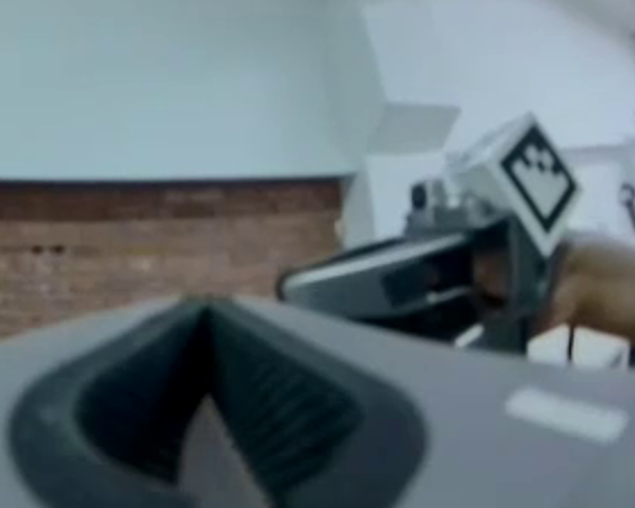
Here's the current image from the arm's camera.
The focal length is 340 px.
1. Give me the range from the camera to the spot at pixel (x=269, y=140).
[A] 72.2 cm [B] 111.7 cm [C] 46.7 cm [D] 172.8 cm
B
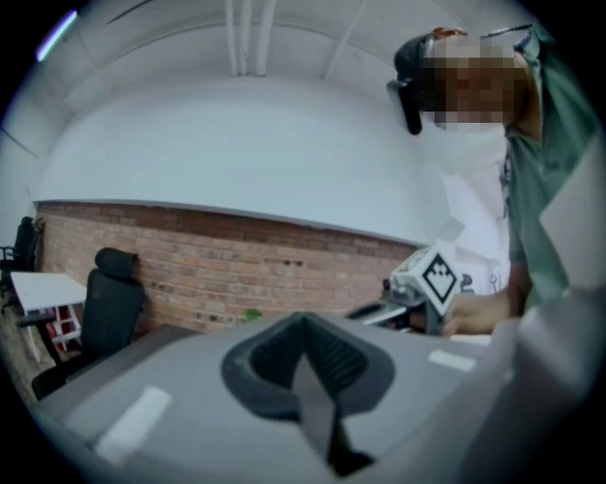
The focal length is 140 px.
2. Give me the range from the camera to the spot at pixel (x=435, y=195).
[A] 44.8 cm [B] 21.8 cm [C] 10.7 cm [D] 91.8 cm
D
